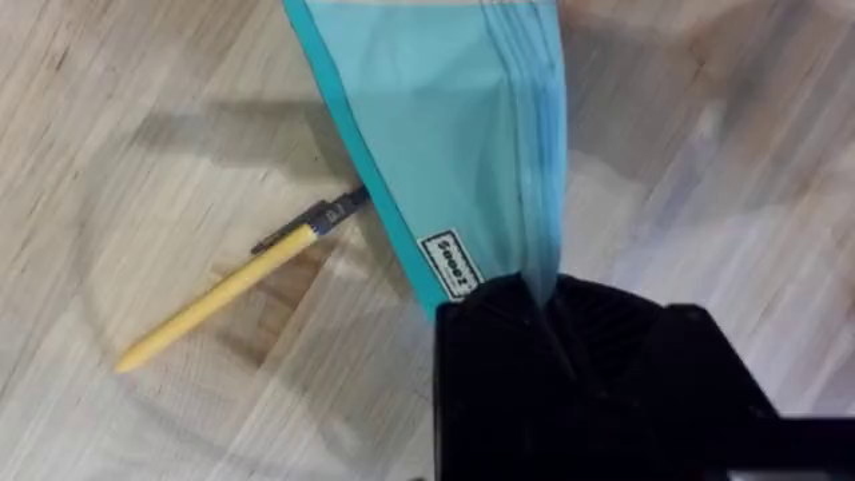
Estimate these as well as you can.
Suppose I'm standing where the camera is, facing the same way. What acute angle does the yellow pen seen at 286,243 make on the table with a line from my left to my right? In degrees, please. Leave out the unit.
35
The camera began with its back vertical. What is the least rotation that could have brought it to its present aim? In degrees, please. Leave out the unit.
77
